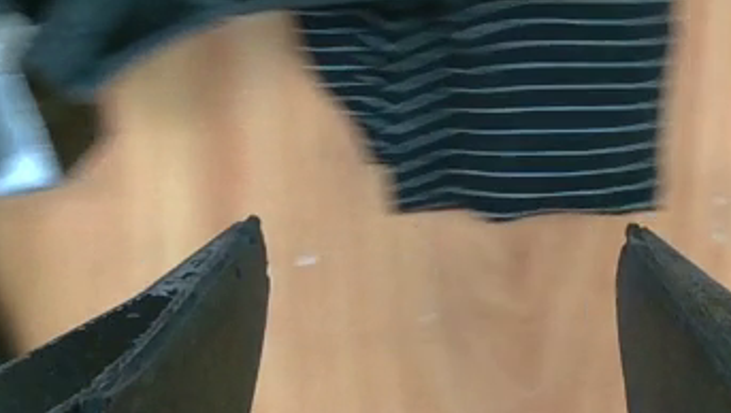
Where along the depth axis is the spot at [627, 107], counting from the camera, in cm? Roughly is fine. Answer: 23
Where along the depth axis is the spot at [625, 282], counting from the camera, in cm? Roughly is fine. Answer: 14
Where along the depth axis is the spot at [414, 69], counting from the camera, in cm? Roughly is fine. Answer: 24
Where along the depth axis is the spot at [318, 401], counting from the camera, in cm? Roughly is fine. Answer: 29
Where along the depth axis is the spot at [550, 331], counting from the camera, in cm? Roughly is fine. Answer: 26
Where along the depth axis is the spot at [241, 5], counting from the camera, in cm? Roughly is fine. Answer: 20
